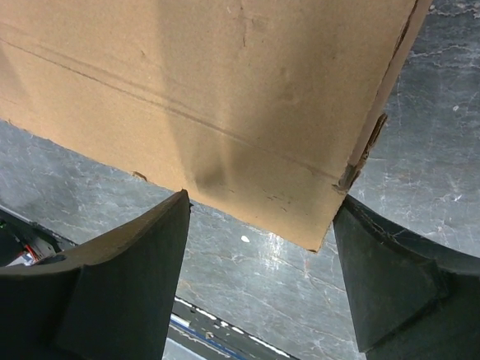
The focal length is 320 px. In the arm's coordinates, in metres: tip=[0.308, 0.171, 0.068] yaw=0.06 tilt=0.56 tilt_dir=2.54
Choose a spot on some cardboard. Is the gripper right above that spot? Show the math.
Cardboard: pixel (233, 84)
Where the gripper would land: (259, 199)
Error right in the picture ≈ -0.004 m
Error up in the picture ≈ 0.058 m
Picture right, in the arm's axes = (cos(yaw), sin(yaw)) = (cos(0.06), sin(0.06)) = (0.998, 0.060)
Picture up, in the arm's axes = (-sin(yaw), cos(yaw)) = (-0.060, 0.998)
Move = error right · picture right + error up · picture up = -0.004 · (0.998, 0.060) + 0.058 · (-0.060, 0.998) = (-0.007, 0.058) m
Target = tip + move = (0.308, 0.171) + (-0.007, 0.058) = (0.301, 0.229) m
Distance to move = √((-0.007)² + 0.058²) = 0.058 m
Lined up (within 0.02 m)? 0.058 ≥ 0.02, so no
